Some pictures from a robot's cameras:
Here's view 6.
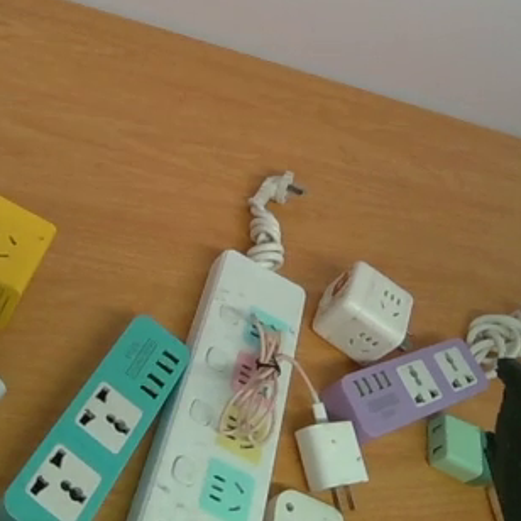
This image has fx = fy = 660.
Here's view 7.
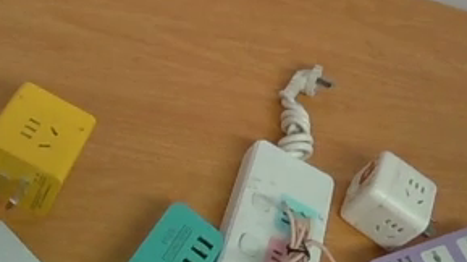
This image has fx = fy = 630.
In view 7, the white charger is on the right.
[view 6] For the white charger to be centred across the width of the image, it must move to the left.
